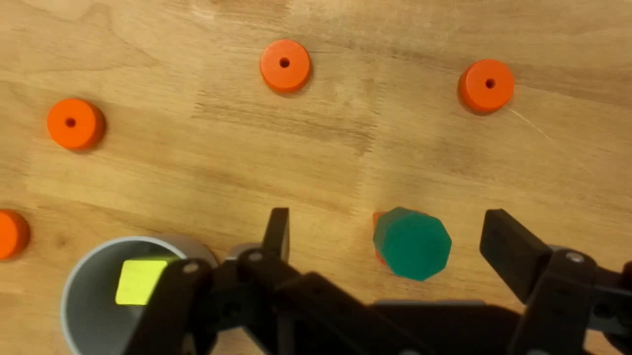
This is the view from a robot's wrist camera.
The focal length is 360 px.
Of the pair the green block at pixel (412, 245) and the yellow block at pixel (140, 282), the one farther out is the yellow block.
